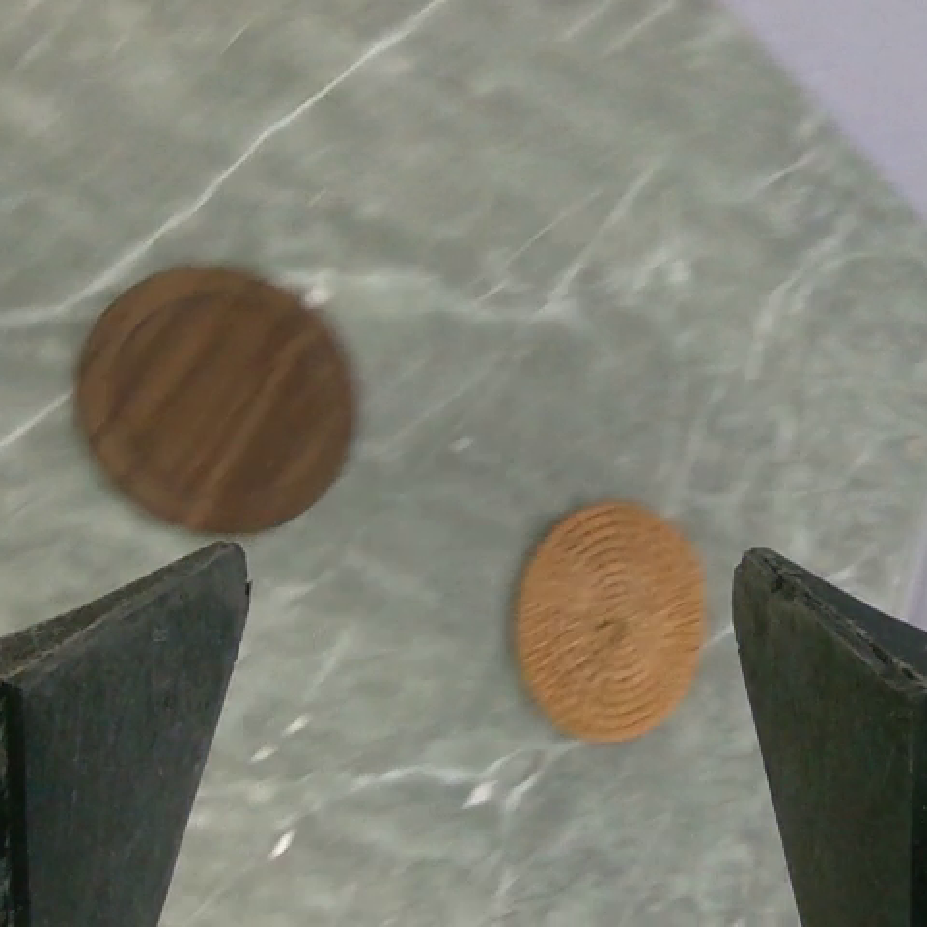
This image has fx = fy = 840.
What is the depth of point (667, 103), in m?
0.393
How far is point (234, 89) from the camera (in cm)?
29.0
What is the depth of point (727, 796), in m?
0.381
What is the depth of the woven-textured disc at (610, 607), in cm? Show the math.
Actual size ≈ 9.8 cm
Opposite edges: (610, 503), (610, 740)
Apparent size = 740 - 503 = 237 px
Distance from the camera = focal length * actual size / apparent size = 840 * 9.8 / 237 = 34.7 cm
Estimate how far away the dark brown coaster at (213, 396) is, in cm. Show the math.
Actual size ≈ 8.7 cm
Opposite edges: (84, 356), (349, 444)
Apparent size = sqrt((349 - 84)^2 + (444 - 356)^2) = 279 px
Distance from the camera = focal length * actual size / apparent size = 840 * 8.7 / 279 = 26.2 cm
